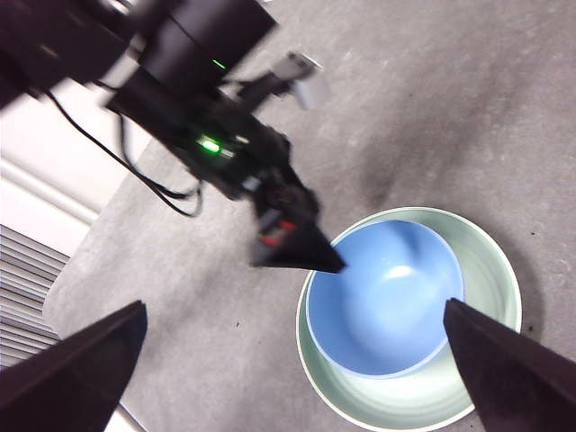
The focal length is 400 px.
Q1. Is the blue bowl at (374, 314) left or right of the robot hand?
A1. right

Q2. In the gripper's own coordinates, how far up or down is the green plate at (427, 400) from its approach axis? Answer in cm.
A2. Go 18.4 centimeters down.

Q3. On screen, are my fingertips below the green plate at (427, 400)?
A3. No.

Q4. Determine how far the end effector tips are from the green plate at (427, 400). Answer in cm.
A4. Roughly 25.8 centimeters.

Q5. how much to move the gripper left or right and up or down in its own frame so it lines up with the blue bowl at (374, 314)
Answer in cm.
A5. Move the gripper 7.5 centimeters right and 15.6 centimeters down.

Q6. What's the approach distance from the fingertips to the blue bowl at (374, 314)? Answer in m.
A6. The blue bowl at (374, 314): 0.220 meters.

